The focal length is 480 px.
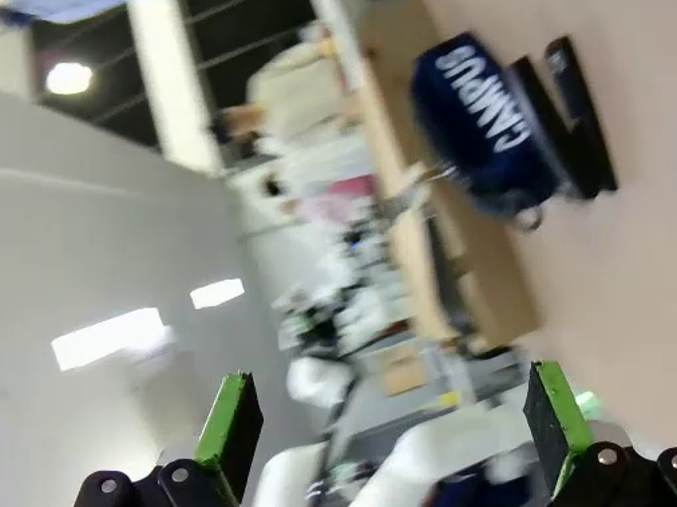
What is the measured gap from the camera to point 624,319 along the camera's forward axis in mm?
372

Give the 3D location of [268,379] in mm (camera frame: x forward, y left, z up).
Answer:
(5216, 778, -1376)

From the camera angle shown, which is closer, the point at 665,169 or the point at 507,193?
the point at 665,169

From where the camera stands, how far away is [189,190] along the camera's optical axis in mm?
4936

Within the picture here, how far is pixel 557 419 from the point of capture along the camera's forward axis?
10.9 centimetres

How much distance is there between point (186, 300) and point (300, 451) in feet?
10.464

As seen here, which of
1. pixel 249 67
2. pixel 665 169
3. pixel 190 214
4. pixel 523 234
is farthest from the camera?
pixel 249 67

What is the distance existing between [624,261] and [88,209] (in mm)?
3242

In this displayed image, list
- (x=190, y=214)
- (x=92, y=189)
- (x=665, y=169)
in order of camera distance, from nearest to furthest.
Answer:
(x=665, y=169)
(x=92, y=189)
(x=190, y=214)

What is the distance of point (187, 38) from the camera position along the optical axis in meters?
5.662

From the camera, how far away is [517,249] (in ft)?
2.025

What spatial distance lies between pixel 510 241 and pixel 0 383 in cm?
210.1

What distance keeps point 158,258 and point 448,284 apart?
135.23 inches

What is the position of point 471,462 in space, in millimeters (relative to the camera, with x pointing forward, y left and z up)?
(837, -247, -392)

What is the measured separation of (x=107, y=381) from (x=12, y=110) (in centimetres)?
168.3

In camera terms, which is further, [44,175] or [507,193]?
[44,175]

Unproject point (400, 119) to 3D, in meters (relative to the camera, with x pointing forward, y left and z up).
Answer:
(0.616, -0.080, 0.174)

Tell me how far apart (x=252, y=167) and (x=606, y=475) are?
6250 mm

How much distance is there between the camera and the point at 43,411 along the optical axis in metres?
1.909

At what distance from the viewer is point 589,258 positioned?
40.8cm

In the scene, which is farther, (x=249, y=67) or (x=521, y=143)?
(x=249, y=67)

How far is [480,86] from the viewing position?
45.2cm

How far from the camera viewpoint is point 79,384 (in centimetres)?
226.4
